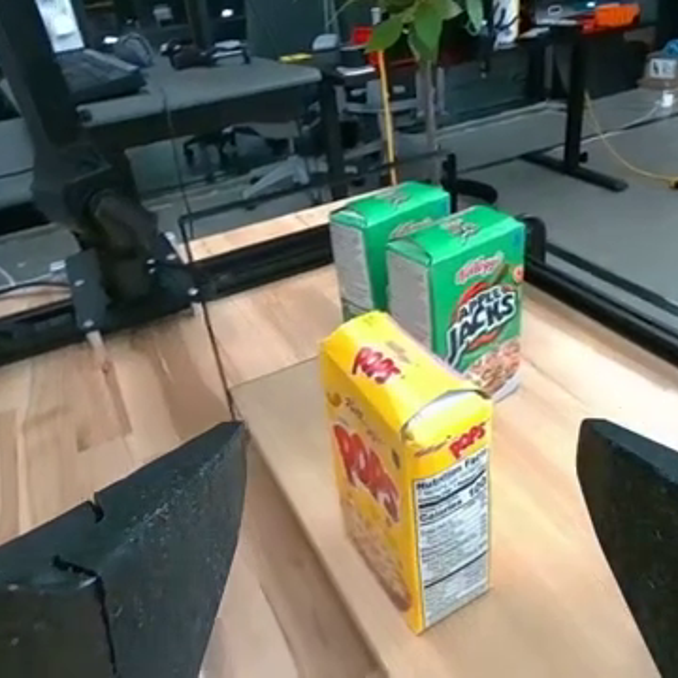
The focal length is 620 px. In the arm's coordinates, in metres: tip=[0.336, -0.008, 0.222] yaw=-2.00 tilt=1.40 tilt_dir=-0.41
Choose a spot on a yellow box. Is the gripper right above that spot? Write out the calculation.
Yellow box: pixel (407, 473)
Going straight down, the gripper lands: below the image
Offset right in the image ~ -0.007 m
Offset up in the image ~ 0.082 m
Image right, in the arm's axes = (cos(yaw), sin(yaw)) = (cos(-2.00), sin(-2.00)) = (-0.416, -0.909)
Image up, in the arm's axes = (-sin(yaw), cos(yaw)) = (0.909, -0.416)
Move = offset right * image right + offset up * image up = -0.007 * (-0.416, -0.909) + 0.082 * (0.909, -0.416) = (0.077, -0.028) m
New position = tip + move = (0.336, -0.008) + (0.077, -0.028) = (0.413, -0.036) m
Length of the move = sqrt(0.077**2 + (-0.028)**2) = 0.082 m
Lined up (within 0.02 m)? 0.082 >= 0.02, so no
